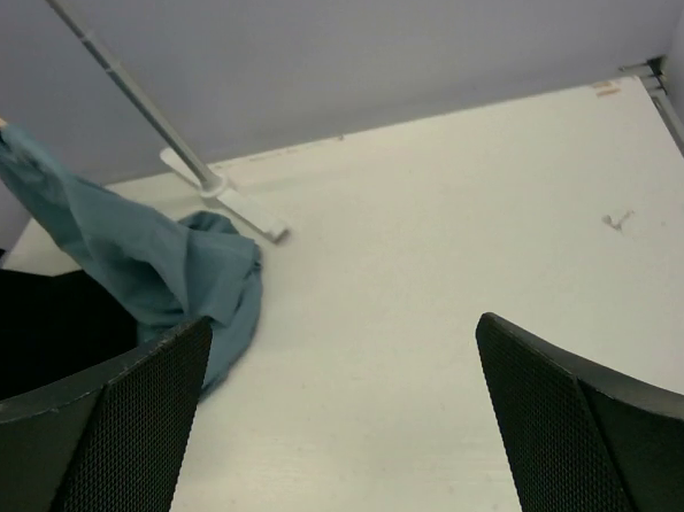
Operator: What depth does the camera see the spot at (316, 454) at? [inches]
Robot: about 18.3 inches
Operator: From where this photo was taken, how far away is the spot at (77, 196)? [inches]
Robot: about 16.7 inches
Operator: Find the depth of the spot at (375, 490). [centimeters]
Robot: about 42.8 centimeters
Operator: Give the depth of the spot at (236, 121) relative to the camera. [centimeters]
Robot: about 80.1 centimeters
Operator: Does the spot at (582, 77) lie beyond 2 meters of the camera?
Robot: no
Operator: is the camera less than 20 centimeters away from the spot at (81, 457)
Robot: yes
